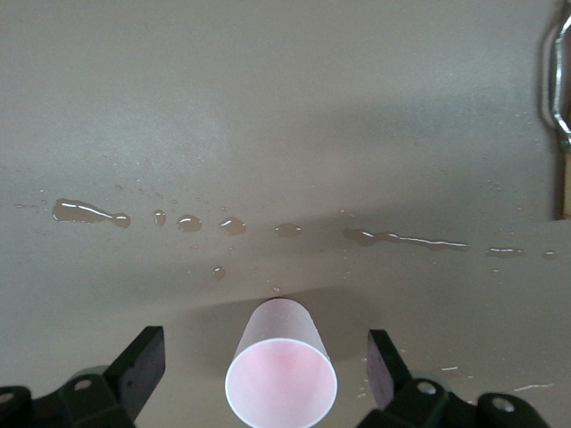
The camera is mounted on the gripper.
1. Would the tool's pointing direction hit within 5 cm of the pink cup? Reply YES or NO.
NO
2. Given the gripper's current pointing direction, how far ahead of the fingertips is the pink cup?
10.4 cm
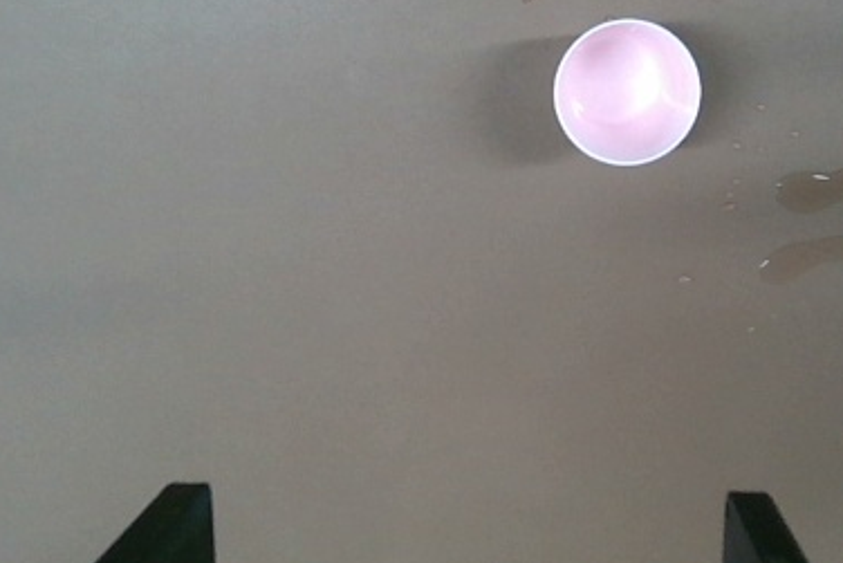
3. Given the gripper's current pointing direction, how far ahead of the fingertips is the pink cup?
36.1 cm
